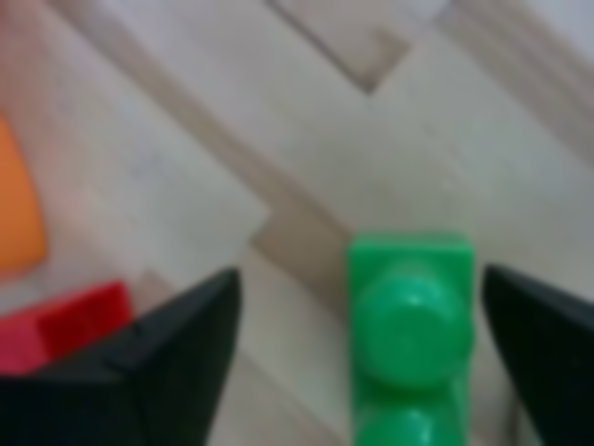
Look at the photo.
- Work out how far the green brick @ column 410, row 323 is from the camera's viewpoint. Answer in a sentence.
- It's 84 millimetres away.
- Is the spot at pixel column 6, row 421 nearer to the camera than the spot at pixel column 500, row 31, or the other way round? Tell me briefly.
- Looks like the spot at pixel column 6, row 421.
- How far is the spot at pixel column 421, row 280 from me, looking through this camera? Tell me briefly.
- Roughly 85 millimetres.
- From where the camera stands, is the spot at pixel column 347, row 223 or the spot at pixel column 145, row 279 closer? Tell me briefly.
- The spot at pixel column 347, row 223.
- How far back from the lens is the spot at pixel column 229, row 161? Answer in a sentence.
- The depth is 127 millimetres.
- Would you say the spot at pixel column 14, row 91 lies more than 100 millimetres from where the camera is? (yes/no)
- yes
